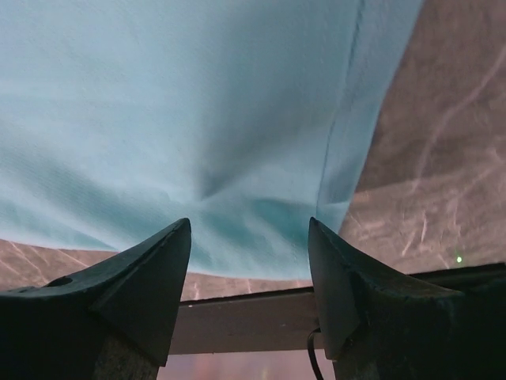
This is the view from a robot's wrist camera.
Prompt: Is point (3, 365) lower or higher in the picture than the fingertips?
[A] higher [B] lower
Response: B

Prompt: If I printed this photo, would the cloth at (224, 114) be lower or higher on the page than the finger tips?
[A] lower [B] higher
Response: B

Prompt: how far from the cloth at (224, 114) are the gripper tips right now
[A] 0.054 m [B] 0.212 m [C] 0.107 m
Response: A

